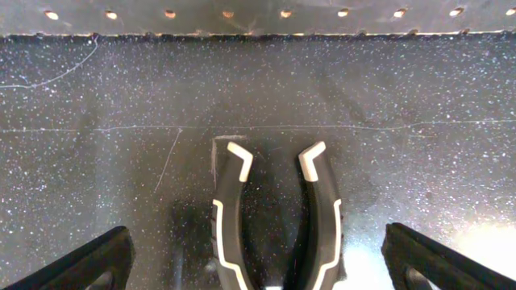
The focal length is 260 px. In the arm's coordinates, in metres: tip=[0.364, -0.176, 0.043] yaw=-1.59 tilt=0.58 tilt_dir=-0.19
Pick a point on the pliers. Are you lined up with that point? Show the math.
Pliers: pixel (319, 269)
Going straight down, the gripper lands at: (250, 226)
Gap right in the image ~ 0.028 m
Gap up in the image ~ -0.014 m
Image right, in the arm's axes = (cos(yaw), sin(yaw)) = (cos(-1.59), sin(-1.59)) = (-0.019, -1.000)
Image up, in the arm's axes = (-sin(yaw), cos(yaw)) = (1.000, -0.019)
Move = gap right * image right + gap up * image up = 0.028 * (-0.019, -1.000) + (-0.014) * (1.000, -0.019) = (-0.015, -0.028) m
Target = tip + move = (0.364, -0.176) + (-0.015, -0.028) = (0.349, -0.204) m
Length of the move = sqrt((-0.015)**2 + (-0.028)**2) = 0.032 m
Lined up (within 0.02 m)? 0.032 >= 0.02, so no
